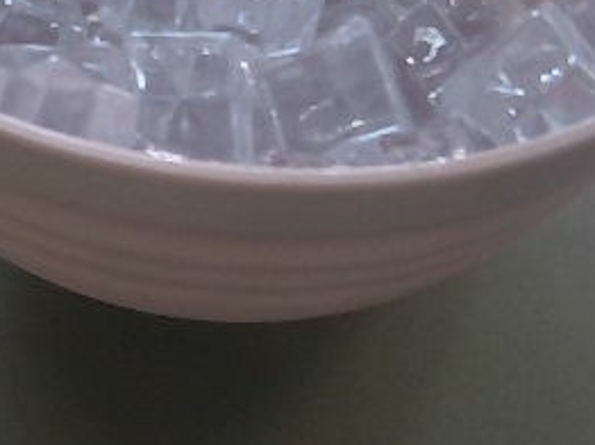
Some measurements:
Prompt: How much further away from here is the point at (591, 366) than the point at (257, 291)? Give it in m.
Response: about 0.087 m

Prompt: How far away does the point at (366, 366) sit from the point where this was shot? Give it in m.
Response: about 0.248 m

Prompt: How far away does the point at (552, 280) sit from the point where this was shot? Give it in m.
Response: about 0.270 m

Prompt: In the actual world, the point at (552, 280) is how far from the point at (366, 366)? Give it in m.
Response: about 0.055 m

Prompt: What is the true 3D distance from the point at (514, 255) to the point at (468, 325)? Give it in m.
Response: about 0.026 m

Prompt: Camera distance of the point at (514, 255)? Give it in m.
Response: about 0.273 m

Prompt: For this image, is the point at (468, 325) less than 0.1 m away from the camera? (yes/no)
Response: no

